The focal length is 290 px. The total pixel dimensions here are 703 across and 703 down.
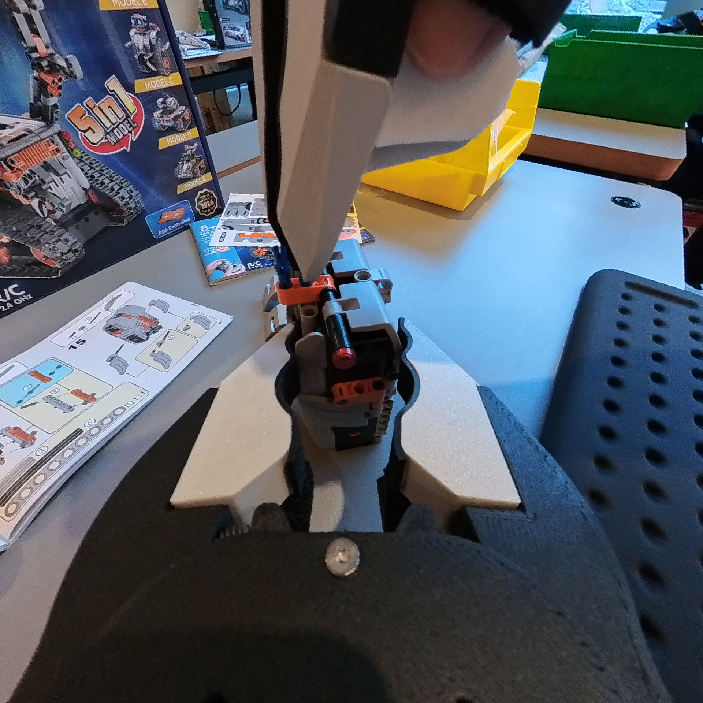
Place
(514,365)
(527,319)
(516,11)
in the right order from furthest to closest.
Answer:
(527,319), (514,365), (516,11)

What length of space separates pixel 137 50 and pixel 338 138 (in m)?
0.323

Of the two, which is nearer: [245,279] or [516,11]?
[516,11]

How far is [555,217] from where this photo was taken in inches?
14.89

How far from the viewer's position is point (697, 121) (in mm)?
671

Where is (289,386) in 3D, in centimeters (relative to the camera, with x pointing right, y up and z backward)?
(-2.2, -1.2, -10.3)

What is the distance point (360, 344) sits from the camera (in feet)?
0.342

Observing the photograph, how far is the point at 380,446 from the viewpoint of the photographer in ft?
0.624

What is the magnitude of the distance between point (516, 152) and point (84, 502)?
58.2 cm

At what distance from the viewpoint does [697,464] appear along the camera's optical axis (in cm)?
16.3

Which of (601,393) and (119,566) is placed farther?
(601,393)

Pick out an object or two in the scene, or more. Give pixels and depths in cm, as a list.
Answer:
- open instruction booklet (95, 380): 21.5 cm
- set box (95, 133): 24.7 cm
- yellow bin (475, 171): 33.9 cm
- green bin (627, 76): 54.0 cm
- grey table (513, 285): 29.3 cm

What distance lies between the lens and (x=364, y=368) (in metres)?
0.112

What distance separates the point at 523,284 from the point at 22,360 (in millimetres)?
436

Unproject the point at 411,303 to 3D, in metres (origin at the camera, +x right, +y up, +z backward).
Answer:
(0.056, 0.045, -0.276)

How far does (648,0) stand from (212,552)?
1752mm

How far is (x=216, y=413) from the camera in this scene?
3.30 inches

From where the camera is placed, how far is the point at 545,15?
0.052 metres
